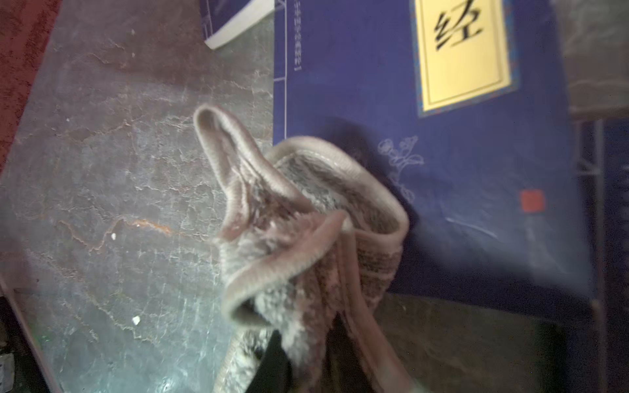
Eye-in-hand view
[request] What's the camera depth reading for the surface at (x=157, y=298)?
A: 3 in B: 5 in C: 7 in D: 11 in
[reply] C
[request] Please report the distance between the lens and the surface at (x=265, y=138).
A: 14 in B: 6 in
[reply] B
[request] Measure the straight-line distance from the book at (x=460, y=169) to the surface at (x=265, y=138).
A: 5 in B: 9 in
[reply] A
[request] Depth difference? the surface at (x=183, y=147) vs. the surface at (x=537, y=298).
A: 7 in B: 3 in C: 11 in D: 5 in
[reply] D
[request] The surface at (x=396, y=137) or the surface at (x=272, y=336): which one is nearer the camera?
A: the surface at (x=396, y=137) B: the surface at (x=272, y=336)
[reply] B
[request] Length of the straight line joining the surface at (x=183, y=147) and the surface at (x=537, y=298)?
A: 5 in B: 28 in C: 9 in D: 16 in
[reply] C
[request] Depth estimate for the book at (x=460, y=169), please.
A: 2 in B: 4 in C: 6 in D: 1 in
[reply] B
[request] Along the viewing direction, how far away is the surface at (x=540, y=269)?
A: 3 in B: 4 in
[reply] A
